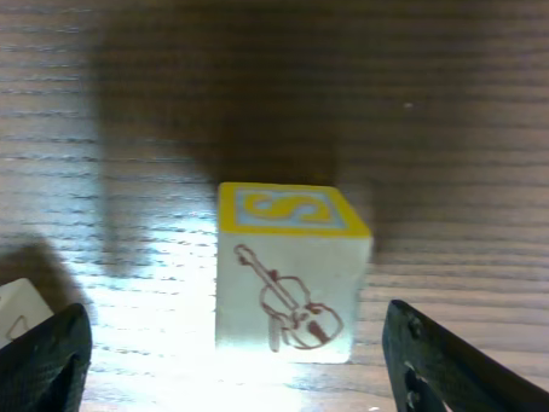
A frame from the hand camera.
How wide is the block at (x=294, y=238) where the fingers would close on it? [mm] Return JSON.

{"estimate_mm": 28}

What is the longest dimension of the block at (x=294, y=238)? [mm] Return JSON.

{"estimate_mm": 40}

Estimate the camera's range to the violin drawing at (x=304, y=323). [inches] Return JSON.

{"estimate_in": 3.1}

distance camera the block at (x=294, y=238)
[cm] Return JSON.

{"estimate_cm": 7.4}

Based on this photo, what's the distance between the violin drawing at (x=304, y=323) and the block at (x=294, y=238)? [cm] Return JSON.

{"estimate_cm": 1.9}

